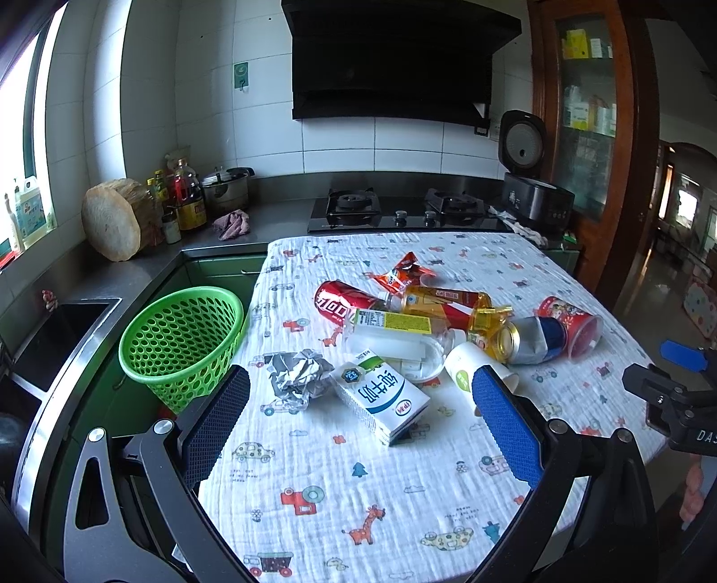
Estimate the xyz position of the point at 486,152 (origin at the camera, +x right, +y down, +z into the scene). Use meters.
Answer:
(0.630, -0.687, 1.164)

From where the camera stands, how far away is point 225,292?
0.512 m

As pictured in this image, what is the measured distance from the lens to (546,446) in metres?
0.059

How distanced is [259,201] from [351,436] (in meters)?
1.192

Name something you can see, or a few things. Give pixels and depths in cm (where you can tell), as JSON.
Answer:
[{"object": "counter sink", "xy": [54, 341]}, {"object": "white cloth", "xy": [359, 493], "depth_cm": 22.4}, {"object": "red soda can", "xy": [339, 303], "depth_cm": 41.4}, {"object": "milk carton", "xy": [381, 399], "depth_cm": 28.5}, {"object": "green perforated basket", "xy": [182, 337], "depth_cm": 53.6}, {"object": "yellow label", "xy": [395, 324], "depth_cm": 34.4}]

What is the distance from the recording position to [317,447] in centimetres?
27.1

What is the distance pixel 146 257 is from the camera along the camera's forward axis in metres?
0.742

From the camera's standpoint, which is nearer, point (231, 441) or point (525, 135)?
point (231, 441)

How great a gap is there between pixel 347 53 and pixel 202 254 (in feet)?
3.157

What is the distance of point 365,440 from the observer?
0.917ft

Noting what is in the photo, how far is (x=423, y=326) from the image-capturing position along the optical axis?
34.5 cm

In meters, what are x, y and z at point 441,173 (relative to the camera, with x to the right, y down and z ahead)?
(0.387, -0.564, 1.221)

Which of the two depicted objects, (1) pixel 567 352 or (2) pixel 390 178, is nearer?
(1) pixel 567 352

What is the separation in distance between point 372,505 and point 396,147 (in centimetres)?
128.0

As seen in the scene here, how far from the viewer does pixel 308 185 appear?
47.05 inches

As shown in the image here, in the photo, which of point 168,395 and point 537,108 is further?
point 537,108

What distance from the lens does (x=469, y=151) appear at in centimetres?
116.2

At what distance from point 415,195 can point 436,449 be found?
1187 millimetres
